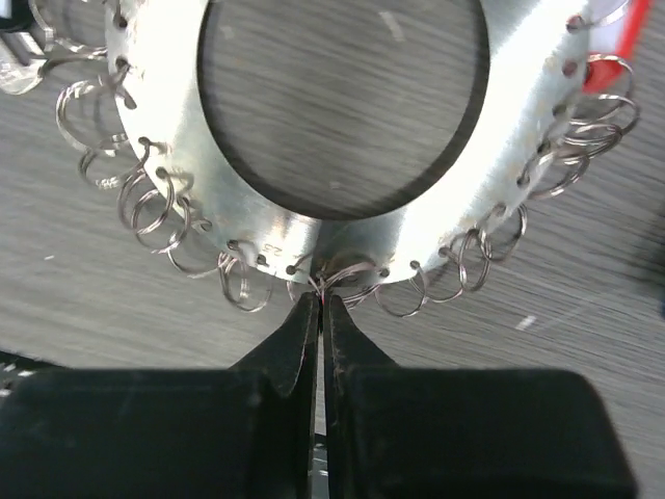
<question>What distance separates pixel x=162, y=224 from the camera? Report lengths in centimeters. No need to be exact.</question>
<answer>15cm from the camera.</answer>
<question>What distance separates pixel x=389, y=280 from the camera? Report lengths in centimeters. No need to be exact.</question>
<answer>15cm from the camera.</answer>
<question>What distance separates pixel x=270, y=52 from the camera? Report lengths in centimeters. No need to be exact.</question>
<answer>12cm from the camera.</answer>
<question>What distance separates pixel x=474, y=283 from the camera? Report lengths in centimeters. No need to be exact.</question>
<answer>16cm from the camera.</answer>
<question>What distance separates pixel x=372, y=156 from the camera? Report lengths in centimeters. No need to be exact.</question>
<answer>14cm from the camera.</answer>
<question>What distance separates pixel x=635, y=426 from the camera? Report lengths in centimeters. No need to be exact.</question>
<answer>19cm from the camera.</answer>
